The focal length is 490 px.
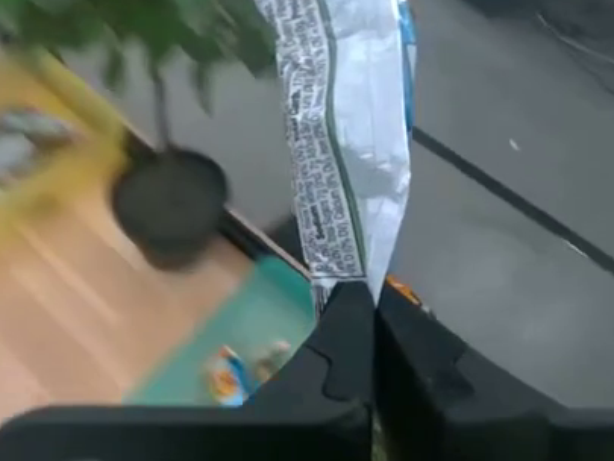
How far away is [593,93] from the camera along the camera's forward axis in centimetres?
239.9

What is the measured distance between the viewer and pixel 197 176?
526 mm

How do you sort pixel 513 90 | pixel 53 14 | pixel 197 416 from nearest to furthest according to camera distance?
pixel 197 416 → pixel 53 14 → pixel 513 90

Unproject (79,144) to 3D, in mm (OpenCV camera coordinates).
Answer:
(-291, -110, 624)

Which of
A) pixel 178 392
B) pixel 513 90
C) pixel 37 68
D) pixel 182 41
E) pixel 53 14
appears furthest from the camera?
pixel 513 90

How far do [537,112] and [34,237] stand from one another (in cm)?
225.1

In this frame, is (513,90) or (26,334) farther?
(513,90)

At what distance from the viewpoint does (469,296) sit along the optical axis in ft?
5.265

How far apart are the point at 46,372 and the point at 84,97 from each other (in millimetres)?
344

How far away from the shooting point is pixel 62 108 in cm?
65.6

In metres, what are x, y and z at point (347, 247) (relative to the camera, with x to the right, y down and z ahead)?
(0.008, 0.004, 0.100)

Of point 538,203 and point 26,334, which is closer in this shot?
point 26,334

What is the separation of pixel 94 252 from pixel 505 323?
137.5cm

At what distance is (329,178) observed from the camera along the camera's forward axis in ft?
0.322

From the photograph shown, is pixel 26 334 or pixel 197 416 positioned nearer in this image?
pixel 197 416

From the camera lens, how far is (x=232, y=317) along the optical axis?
0.534m

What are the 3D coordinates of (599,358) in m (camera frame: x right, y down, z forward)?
(0.950, 0.416, 1.558)

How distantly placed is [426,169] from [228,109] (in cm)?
79.5

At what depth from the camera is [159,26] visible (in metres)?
0.273

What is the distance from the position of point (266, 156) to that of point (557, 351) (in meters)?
1.144

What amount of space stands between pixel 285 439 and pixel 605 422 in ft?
0.071

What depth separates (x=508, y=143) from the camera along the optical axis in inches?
81.97

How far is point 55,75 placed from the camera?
641 mm
